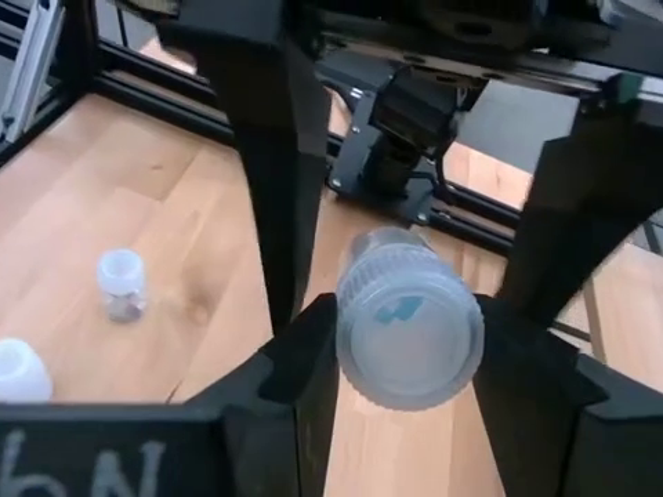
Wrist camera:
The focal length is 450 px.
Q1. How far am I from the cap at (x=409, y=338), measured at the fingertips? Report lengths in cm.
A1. 1.3 cm

